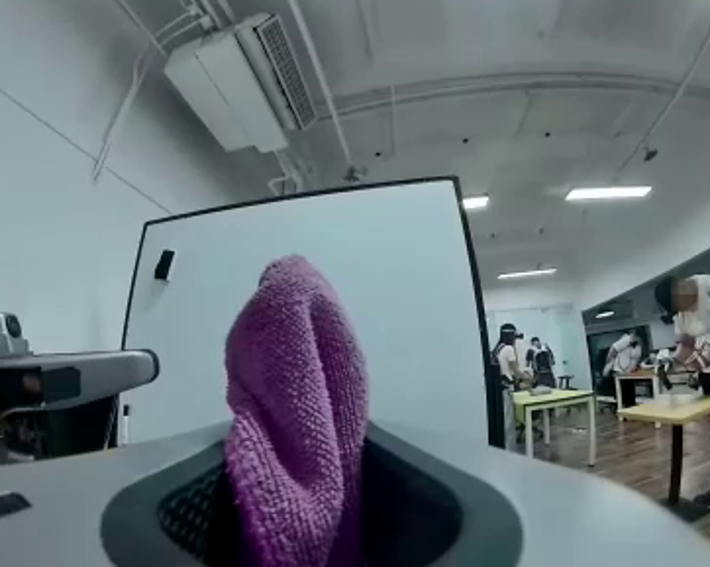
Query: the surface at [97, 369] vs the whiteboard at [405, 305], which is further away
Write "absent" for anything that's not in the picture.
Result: The whiteboard at [405, 305].
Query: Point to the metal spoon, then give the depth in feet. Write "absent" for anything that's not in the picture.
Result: absent
